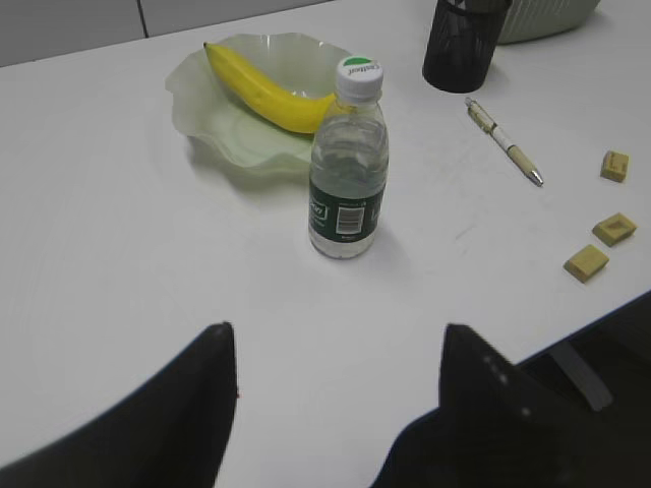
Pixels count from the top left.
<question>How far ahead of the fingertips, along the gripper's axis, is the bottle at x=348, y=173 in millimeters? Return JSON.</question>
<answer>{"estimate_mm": 250}</answer>
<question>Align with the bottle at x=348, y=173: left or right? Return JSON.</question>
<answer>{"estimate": "right"}</answer>
